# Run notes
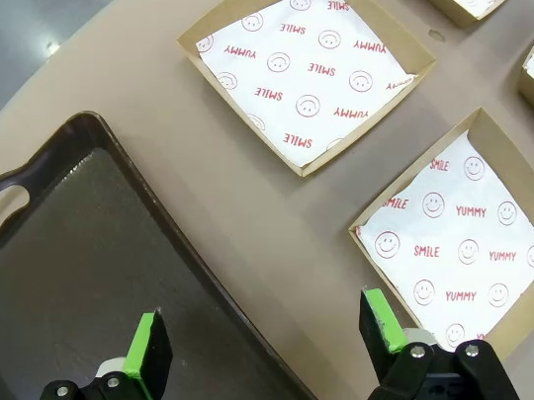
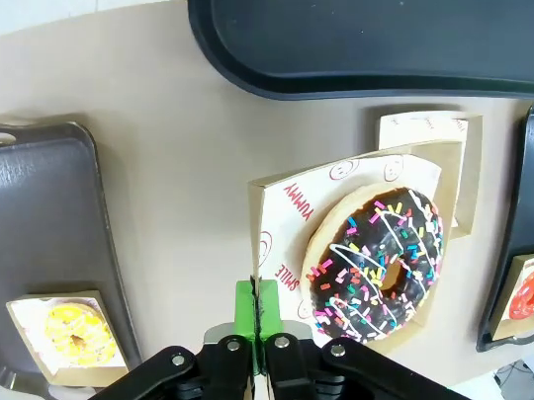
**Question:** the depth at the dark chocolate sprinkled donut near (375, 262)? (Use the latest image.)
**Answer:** 6.4 inches

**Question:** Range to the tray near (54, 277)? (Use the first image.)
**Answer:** 10.2 inches

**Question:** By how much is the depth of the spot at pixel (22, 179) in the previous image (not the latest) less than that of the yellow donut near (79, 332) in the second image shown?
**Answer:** 4.0 inches

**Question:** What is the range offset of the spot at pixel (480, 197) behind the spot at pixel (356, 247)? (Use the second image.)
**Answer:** 9.4 inches

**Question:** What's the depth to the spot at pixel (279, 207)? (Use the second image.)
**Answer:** 5.8 inches

